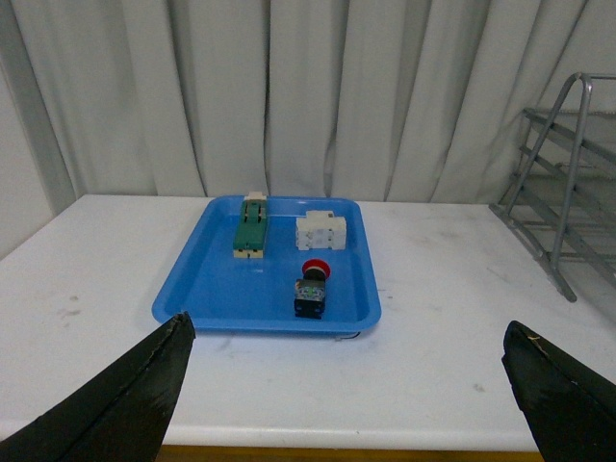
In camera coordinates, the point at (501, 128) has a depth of 0.649 m.
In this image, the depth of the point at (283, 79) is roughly 0.598 m.
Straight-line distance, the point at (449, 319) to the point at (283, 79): 0.426 m.
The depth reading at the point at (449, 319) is 0.473 m.
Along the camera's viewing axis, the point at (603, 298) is 0.512 m out.
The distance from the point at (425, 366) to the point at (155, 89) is 0.563 m.
